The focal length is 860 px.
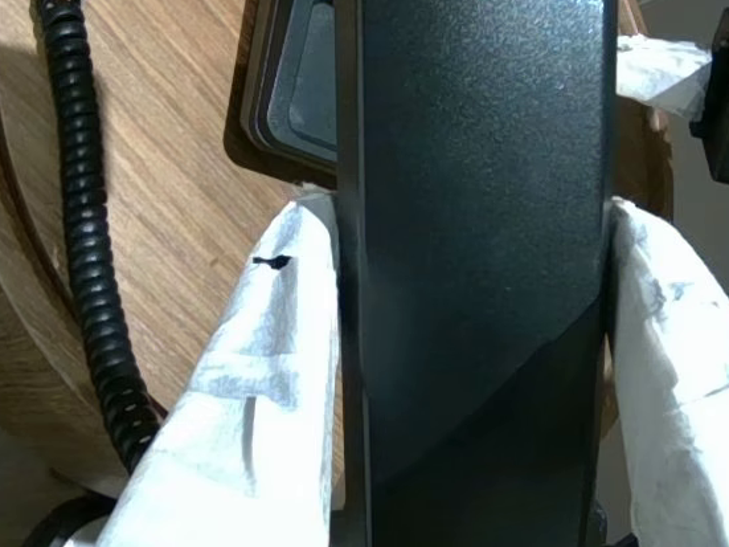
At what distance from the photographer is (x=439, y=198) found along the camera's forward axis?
0.092 metres

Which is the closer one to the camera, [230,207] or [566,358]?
[566,358]

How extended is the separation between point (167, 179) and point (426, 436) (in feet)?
0.850

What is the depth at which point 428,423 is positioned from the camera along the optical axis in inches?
3.79

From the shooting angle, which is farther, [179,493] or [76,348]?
[76,348]

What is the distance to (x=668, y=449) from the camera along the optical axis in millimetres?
70

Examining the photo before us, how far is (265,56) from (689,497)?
0.298 meters

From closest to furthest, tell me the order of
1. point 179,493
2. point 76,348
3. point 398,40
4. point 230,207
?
point 179,493, point 398,40, point 76,348, point 230,207

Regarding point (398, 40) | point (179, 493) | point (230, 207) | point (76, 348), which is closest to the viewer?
point (179, 493)

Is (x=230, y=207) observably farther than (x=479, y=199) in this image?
Yes

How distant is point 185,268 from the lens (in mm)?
338

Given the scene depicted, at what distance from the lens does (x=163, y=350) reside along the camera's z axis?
32.8cm

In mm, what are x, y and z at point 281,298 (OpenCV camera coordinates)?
(-8, 2, 83)

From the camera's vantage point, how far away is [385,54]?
0.293ft

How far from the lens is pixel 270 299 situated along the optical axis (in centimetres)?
8.3

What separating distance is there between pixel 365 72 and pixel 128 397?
0.215 meters

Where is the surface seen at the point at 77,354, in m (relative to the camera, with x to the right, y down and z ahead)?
(-0.096, 0.027, 0.293)

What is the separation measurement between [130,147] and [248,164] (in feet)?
0.166

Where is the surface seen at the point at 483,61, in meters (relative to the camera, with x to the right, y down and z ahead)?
(0.013, -0.022, 0.089)

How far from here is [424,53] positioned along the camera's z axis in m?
0.089

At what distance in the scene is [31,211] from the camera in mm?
293

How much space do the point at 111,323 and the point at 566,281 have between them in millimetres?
224
